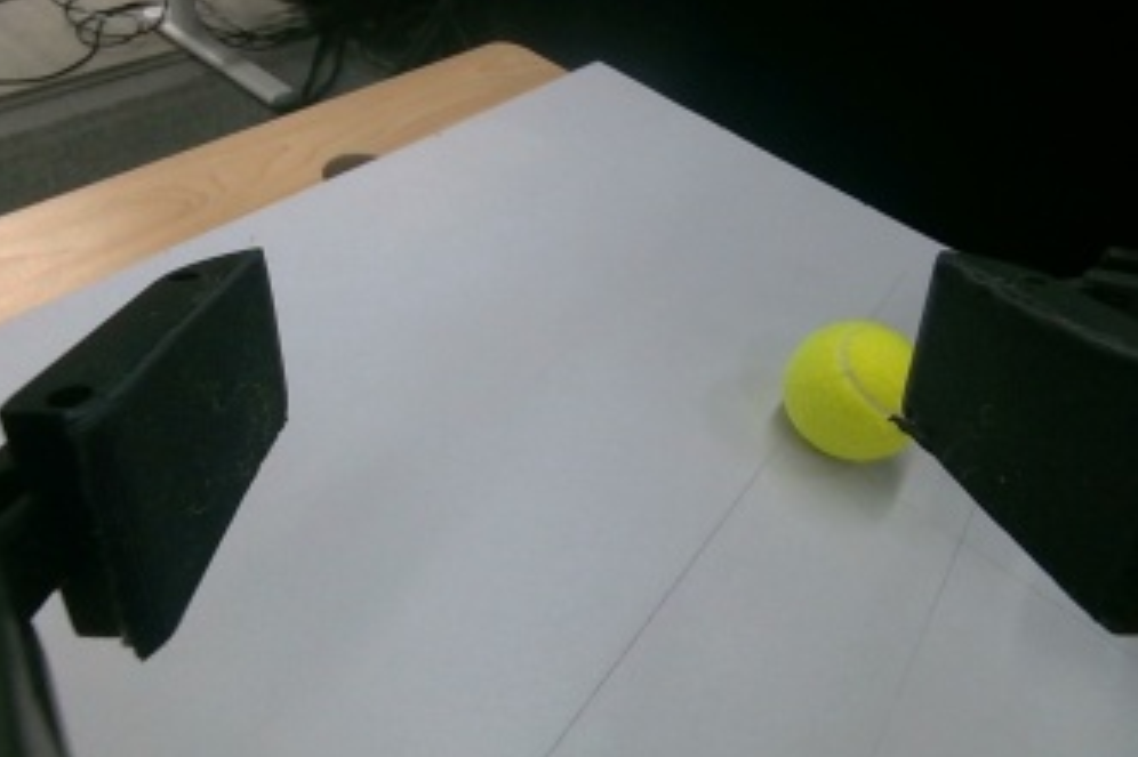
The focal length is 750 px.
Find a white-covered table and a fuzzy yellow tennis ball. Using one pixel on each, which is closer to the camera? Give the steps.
White-covered table: at (543, 333), depth ≈ 39.5 cm
Fuzzy yellow tennis ball: at (844, 388), depth ≈ 33.2 cm
Compare the depths: 33.2 < 39.5
Closer to the camera: fuzzy yellow tennis ball
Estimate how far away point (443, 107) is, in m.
0.580
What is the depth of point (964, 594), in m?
0.330
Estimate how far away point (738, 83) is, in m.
1.221
